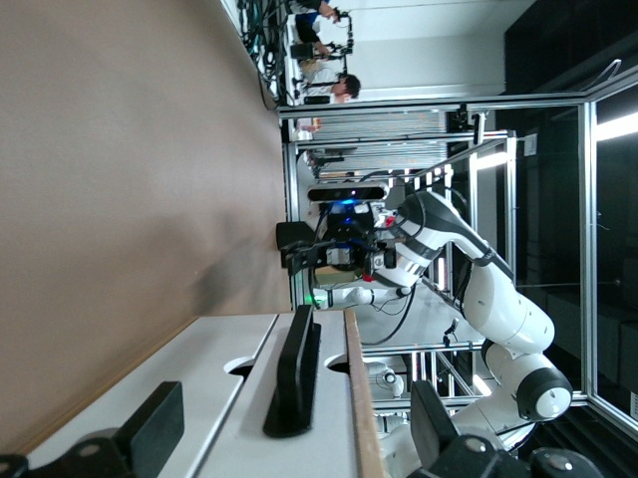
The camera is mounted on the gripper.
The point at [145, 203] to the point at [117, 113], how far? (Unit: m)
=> 0.09
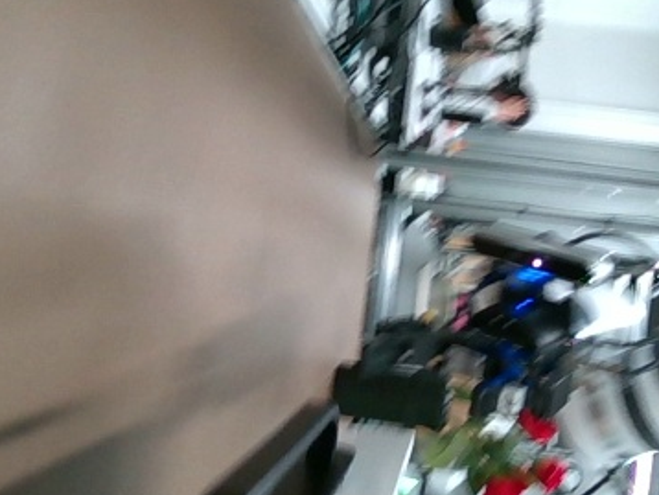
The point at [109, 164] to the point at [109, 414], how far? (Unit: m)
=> 0.15
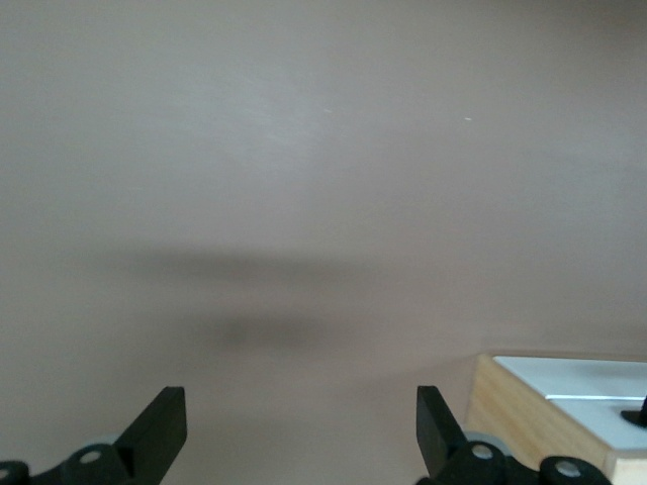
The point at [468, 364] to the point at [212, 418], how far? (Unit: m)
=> 0.33
